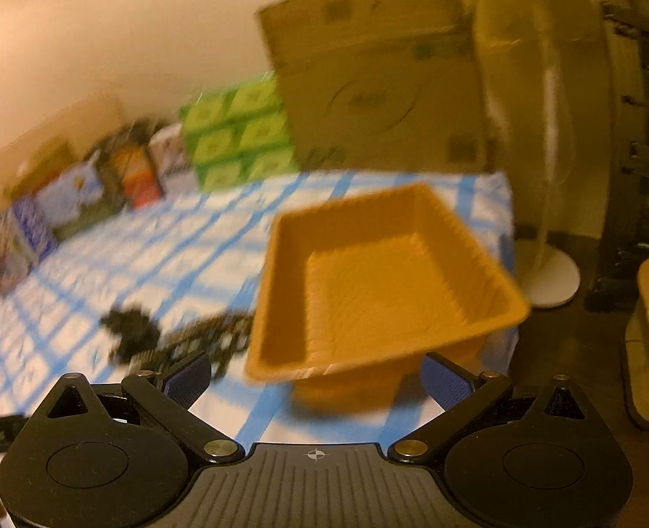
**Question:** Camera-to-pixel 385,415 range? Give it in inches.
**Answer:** 9.3

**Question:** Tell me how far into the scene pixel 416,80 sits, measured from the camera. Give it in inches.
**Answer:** 18.7

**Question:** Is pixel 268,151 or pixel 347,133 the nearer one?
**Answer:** pixel 347,133

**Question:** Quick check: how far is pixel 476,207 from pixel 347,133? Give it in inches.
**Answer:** 11.5

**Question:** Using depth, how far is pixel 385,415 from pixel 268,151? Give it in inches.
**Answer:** 24.5

